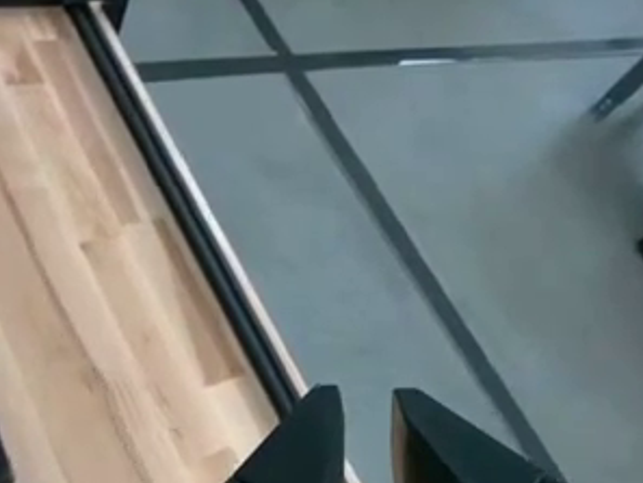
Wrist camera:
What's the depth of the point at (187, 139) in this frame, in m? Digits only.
1.91
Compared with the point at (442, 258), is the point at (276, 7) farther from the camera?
Yep.
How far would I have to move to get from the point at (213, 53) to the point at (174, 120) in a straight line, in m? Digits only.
0.33
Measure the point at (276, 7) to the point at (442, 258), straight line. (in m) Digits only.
1.03
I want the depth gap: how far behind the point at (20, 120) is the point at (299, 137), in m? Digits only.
1.46
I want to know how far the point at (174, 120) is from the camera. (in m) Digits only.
1.93
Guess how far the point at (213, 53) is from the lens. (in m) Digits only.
2.16
